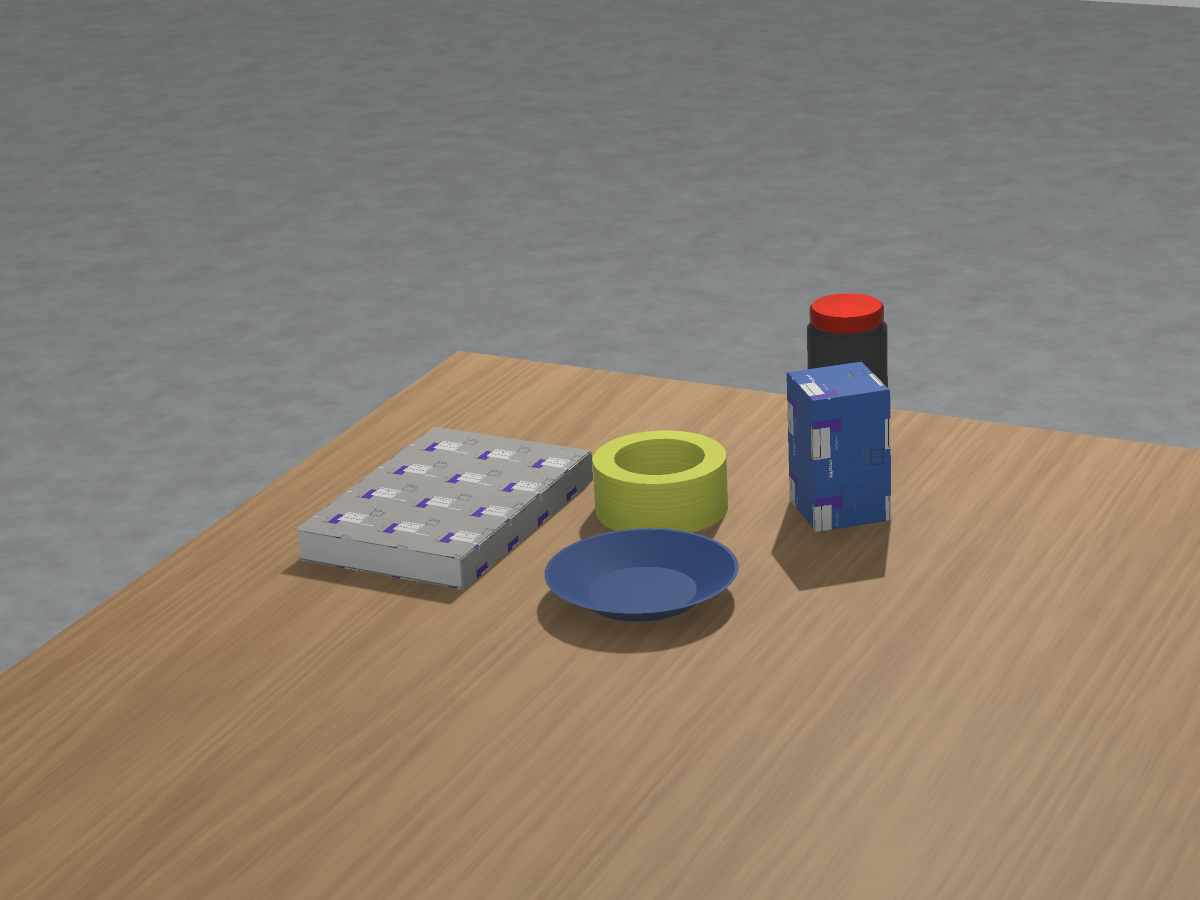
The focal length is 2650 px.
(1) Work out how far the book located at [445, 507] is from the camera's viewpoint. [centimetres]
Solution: 218
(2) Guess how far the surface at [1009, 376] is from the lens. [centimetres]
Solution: 438
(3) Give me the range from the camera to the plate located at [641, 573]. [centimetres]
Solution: 210
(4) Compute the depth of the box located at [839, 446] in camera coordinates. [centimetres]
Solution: 214
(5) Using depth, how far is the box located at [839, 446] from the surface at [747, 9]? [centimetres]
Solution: 475
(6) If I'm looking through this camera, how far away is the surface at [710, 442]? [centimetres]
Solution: 223
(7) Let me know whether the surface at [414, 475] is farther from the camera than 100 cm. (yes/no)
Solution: Yes
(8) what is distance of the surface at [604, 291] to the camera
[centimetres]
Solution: 486
